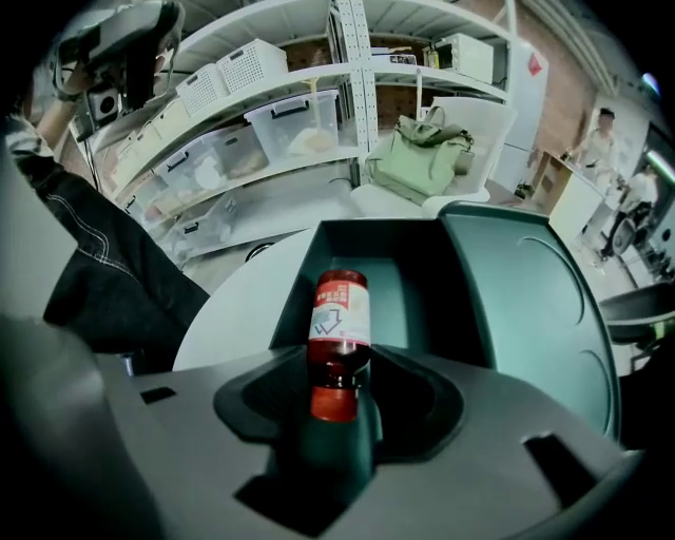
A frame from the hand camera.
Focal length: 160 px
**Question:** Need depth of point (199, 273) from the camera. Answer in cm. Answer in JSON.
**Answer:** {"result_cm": 116.6}

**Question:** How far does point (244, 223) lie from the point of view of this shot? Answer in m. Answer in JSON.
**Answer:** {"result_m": 1.209}

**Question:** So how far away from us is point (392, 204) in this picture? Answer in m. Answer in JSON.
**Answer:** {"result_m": 0.641}

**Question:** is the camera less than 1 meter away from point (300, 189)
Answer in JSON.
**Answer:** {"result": false}

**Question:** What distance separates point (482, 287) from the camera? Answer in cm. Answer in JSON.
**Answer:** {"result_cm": 7.7}

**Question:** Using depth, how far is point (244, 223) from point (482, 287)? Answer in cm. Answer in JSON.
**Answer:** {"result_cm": 147.7}

